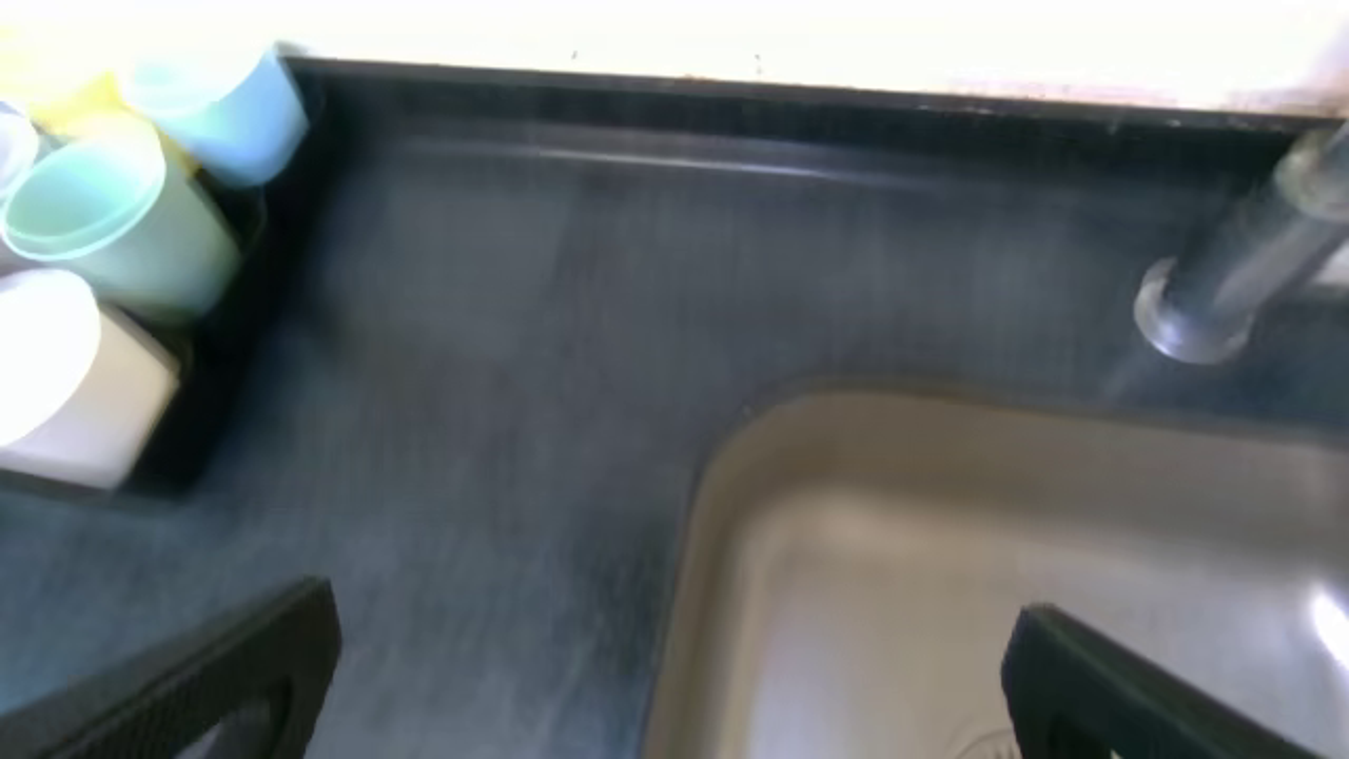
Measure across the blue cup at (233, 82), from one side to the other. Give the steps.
True span ≈ 6.8 cm
Opposite edges: (182, 145), (265, 44)
Apparent span = √((265 - 182)² + (145 - 44)²) = 131 px
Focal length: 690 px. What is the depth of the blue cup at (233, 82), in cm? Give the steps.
Distance from the camera = focal length · true span / apparent span = 690 · 6.8 / 131 = 35.8 cm
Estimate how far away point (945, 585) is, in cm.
29.7
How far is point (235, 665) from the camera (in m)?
0.075
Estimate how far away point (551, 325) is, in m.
0.362
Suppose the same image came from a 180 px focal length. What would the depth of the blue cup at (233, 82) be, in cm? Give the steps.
Distance from the camera = focal length · true span / apparent span = 180 · 6.8 / 131 = 9.3 cm
